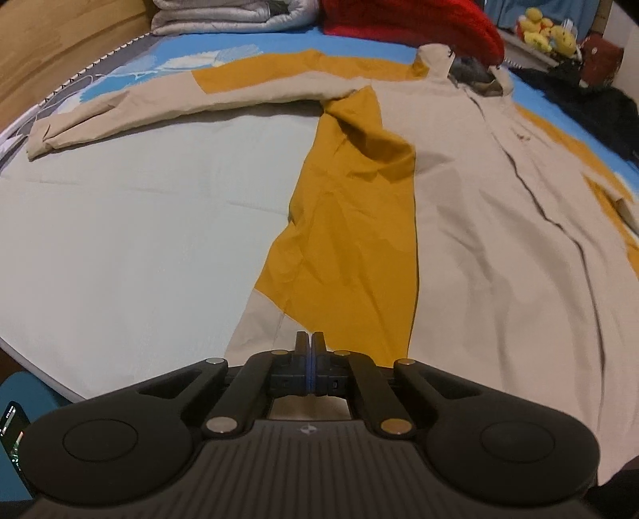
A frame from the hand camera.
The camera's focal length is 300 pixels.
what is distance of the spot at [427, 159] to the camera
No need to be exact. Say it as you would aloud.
Two hundred ninety-four millimetres
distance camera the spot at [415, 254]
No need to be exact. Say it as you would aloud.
Two hundred thirty-two millimetres
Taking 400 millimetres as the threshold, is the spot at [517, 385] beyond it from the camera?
No
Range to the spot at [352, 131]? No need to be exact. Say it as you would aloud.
Three hundred twenty-two millimetres
